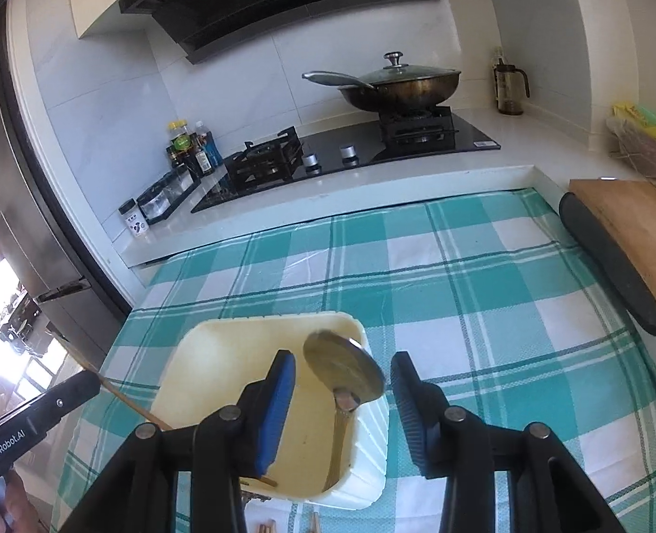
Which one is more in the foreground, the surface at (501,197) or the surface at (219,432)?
the surface at (219,432)
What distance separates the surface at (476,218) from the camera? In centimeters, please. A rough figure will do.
roughly 42cm
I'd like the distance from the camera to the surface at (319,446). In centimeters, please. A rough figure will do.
roughly 24cm
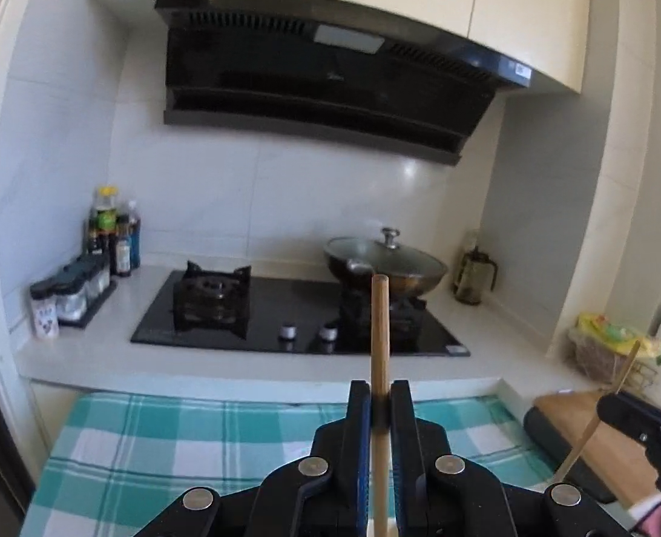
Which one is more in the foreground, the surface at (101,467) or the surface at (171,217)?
the surface at (101,467)
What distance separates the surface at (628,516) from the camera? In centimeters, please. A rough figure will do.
roughly 32cm
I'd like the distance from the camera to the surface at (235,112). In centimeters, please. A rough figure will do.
roughly 91cm
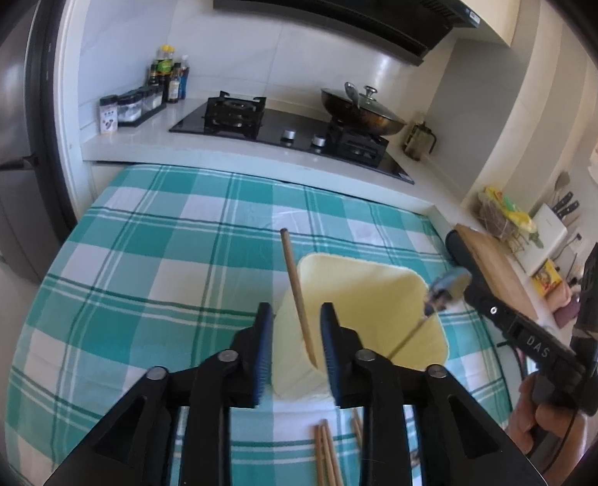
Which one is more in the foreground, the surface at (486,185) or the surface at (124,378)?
the surface at (124,378)
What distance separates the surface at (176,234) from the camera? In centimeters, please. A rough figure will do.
roughly 36cm
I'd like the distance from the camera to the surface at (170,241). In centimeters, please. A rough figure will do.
roughly 34cm
